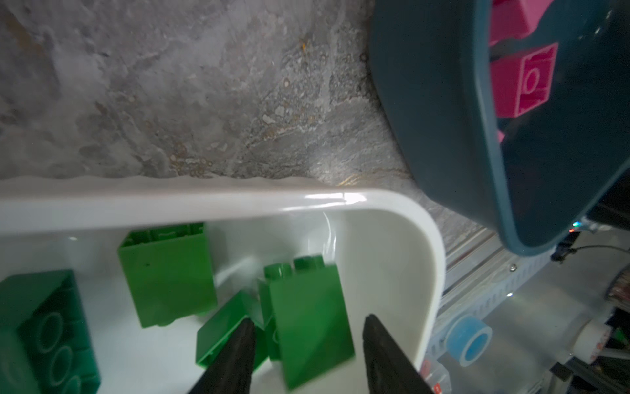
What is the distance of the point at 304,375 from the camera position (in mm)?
86

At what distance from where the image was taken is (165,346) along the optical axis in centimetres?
12.1

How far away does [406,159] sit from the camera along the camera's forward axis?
0.448ft

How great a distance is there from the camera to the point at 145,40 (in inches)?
3.27

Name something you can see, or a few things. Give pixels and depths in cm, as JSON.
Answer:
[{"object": "green brick", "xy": [307, 299], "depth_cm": 9.1}]

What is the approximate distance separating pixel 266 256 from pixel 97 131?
9.0 centimetres

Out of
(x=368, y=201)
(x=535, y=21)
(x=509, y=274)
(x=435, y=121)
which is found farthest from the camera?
(x=509, y=274)

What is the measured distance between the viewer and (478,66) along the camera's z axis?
0.204 ft

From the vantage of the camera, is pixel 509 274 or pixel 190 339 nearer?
pixel 190 339

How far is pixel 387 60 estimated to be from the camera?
100 mm

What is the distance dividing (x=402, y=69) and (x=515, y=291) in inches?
13.44

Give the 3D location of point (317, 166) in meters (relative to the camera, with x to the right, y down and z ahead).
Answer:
(0.005, -0.019, 0.126)

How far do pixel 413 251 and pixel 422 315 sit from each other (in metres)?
0.030

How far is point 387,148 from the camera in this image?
14.0cm

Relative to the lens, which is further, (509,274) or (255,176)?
(509,274)

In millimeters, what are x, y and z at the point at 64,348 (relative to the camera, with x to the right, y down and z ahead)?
(-99, 55, 89)

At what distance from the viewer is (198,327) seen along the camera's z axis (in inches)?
4.92

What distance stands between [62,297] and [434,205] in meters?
0.222
